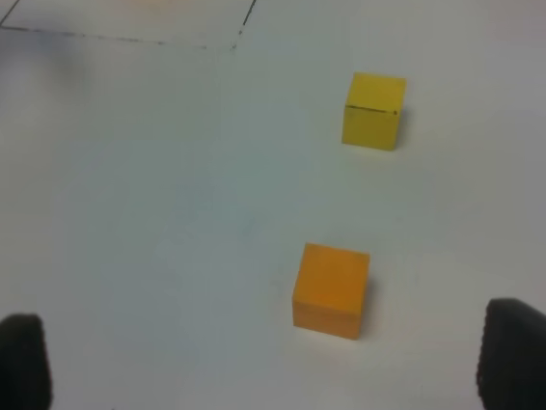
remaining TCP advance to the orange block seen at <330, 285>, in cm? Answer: 19.9 centimeters
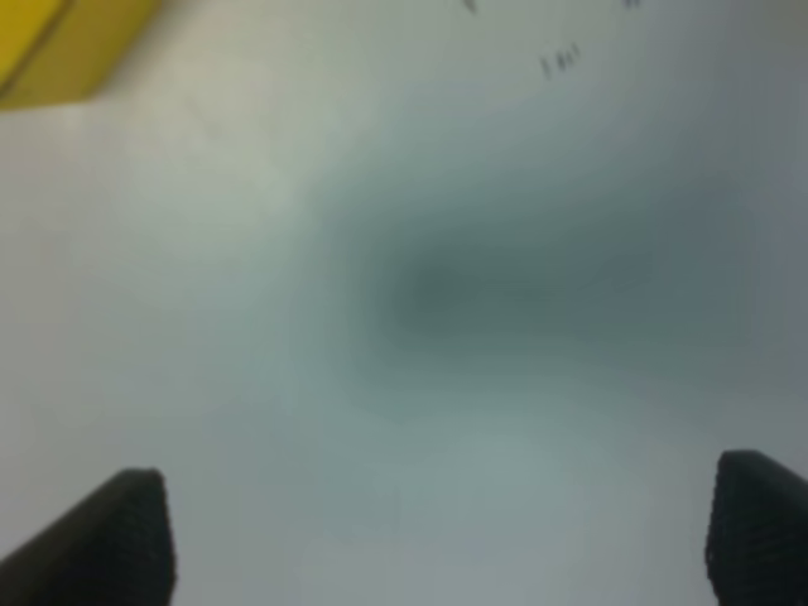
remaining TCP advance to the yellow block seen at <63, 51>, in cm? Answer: 7.8 centimeters
